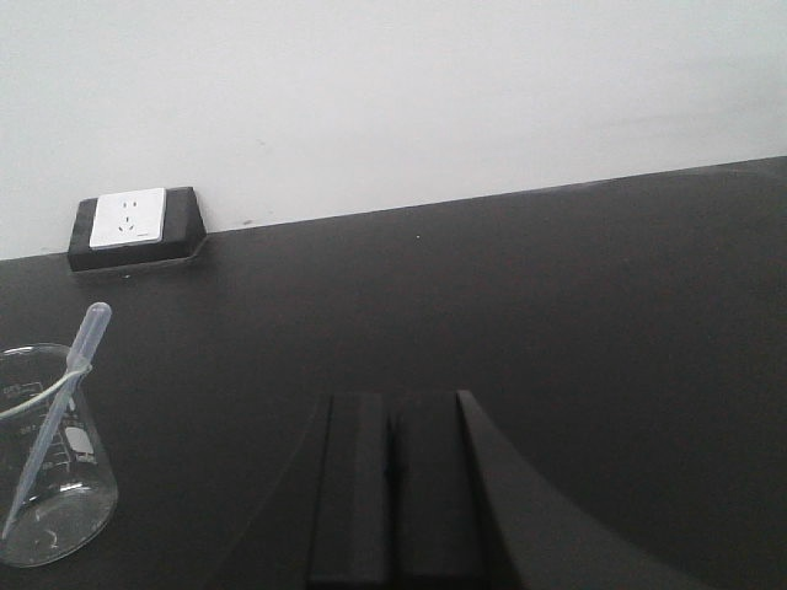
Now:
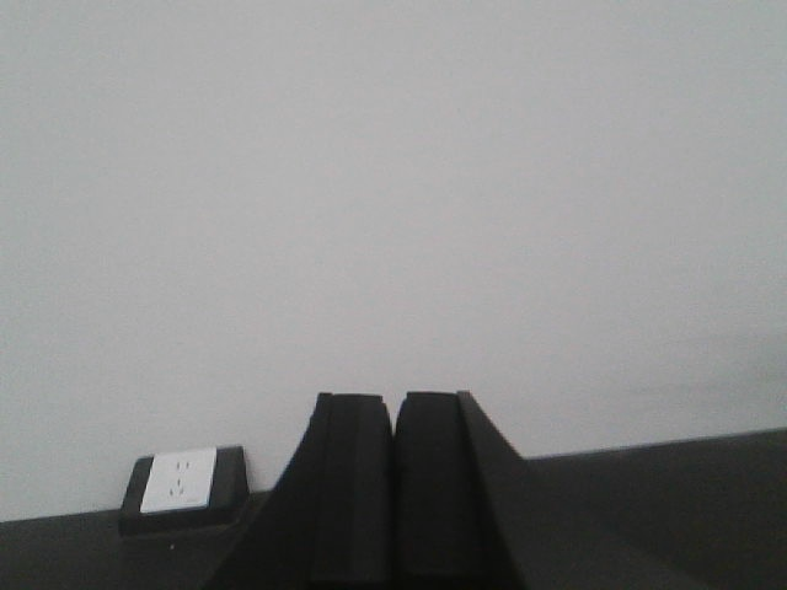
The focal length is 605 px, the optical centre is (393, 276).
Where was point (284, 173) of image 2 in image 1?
out of view
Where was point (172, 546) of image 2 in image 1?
[127, 276]
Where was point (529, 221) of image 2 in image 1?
out of view
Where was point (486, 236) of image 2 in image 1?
out of view
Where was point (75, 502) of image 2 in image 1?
[22, 245]
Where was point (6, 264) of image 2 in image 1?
out of view
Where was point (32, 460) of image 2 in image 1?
out of view
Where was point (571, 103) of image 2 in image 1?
out of view
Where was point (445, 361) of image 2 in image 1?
[409, 94]
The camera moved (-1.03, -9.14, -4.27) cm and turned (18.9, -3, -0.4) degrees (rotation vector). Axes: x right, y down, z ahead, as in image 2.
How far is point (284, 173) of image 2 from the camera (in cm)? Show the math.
Same point in image 1: out of view, so can't triangulate
Depth ≈ 84.2 cm
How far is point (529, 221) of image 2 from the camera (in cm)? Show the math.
Same point in image 1: out of view, so can't triangulate
Depth ≈ 85.4 cm
